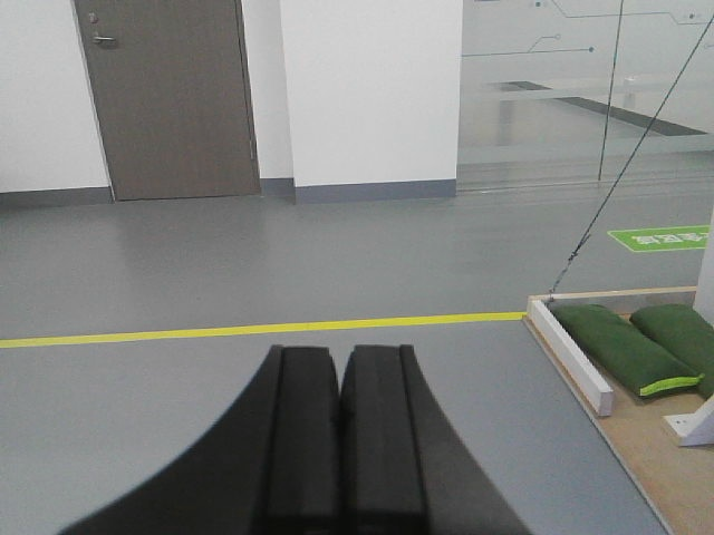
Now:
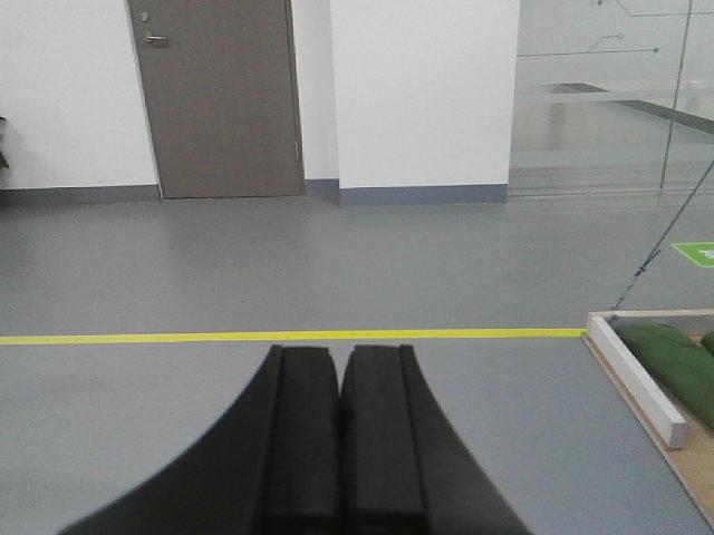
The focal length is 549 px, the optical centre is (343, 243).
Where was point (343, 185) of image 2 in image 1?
[297, 183]
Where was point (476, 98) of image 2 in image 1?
[424, 97]
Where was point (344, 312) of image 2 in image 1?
[299, 305]
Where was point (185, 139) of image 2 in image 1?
[137, 140]
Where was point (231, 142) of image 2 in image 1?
[184, 142]
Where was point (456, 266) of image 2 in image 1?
[408, 258]
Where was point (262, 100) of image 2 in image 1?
[215, 100]
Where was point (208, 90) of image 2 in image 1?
[159, 91]
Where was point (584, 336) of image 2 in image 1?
[524, 318]
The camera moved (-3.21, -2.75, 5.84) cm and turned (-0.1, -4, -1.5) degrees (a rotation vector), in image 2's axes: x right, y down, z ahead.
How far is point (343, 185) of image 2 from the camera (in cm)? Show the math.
Same point in image 1: (297, 183)
Lens distortion: small
Without the rotation = (297, 183) rotated by (0.1, 4, 1.5) degrees = (337, 182)
Disparity in x = 337 - 343 = -6 px, too small to triangulate
Depth ≈ 316.0 cm
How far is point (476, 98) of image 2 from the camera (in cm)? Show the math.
Same point in image 1: (424, 97)
Lens distortion: small
Without the rotation = (424, 97) rotated by (0.1, 4, 1.5) degrees = (468, 97)
Disparity in x = 468 - 476 = -8 px, too small to triangulate
Depth ≈ 294.8 cm
